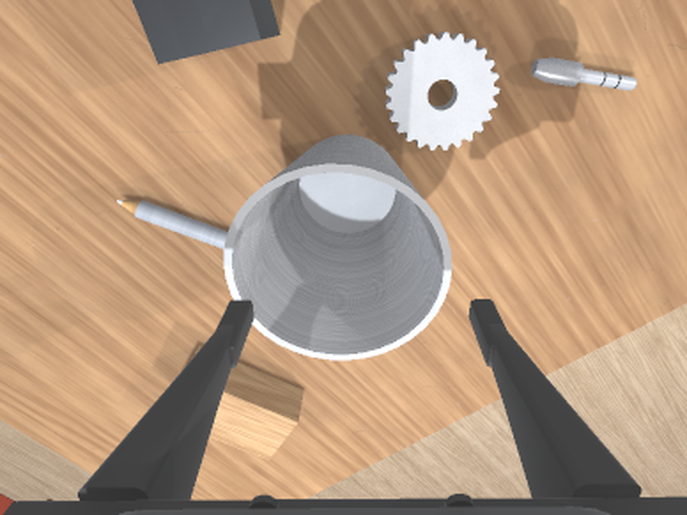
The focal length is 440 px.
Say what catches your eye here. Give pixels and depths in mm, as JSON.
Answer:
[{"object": "cup", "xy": [339, 253], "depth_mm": 239}, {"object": "pen", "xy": [176, 222], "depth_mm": 252}, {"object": "gear", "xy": [463, 99], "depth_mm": 209}, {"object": "plug", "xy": [574, 73], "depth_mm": 200}]

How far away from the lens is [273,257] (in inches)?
8.01

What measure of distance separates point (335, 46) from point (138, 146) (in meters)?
0.12

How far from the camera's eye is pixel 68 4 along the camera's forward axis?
8.21 inches

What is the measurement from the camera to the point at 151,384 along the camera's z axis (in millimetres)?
330

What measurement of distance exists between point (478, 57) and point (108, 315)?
27.6cm

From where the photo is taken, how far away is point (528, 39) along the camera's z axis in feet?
0.67

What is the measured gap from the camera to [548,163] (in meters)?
0.23

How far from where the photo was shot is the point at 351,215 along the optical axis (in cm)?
25.0

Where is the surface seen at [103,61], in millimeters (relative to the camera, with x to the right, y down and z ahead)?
(-119, -98, 220)

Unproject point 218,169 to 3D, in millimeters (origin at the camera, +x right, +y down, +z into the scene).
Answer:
(-69, -50, 245)

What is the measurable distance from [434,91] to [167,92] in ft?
0.45

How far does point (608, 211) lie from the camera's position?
0.24m

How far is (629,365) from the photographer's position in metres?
1.09
